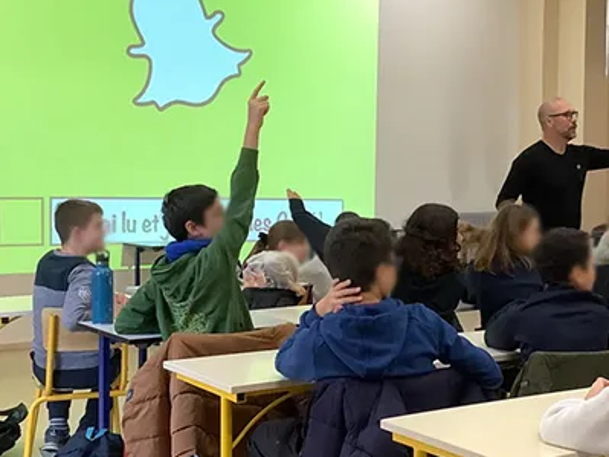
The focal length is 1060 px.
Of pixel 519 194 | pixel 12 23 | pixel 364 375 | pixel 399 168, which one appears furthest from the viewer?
pixel 399 168

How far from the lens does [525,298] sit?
3.07 m

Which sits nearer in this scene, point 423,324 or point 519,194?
point 423,324

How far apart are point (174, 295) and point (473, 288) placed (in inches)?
40.5

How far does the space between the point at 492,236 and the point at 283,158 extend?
3.94m

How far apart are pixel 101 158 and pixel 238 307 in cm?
371

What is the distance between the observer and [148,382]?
301 centimetres

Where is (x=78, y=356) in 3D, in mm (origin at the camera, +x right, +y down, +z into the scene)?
(-814, 466, 3948)

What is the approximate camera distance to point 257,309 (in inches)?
167

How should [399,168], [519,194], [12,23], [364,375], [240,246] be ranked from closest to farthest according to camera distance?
1. [364,375]
2. [240,246]
3. [519,194]
4. [12,23]
5. [399,168]

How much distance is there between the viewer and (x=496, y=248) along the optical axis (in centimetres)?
357

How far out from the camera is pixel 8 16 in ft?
21.6

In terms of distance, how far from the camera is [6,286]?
676cm

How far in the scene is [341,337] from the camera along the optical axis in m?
2.39

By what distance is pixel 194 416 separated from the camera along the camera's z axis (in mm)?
2920

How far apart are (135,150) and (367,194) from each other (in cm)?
181

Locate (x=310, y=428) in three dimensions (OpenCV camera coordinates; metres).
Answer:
(0.02, 0.46, 2.44)

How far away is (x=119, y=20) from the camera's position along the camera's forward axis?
6910mm

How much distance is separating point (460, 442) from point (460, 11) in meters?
6.66

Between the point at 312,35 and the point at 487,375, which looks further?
the point at 312,35

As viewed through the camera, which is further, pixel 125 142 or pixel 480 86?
pixel 480 86

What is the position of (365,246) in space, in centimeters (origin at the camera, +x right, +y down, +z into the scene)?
(15, 4, 254)

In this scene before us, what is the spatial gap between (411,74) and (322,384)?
5872mm
